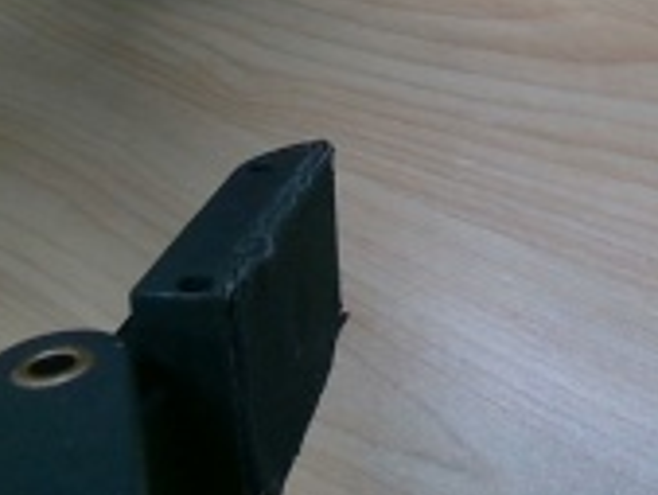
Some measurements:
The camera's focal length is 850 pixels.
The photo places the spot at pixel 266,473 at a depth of 81 mm.
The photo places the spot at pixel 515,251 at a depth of 181 mm.
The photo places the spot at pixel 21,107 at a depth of 236 mm.
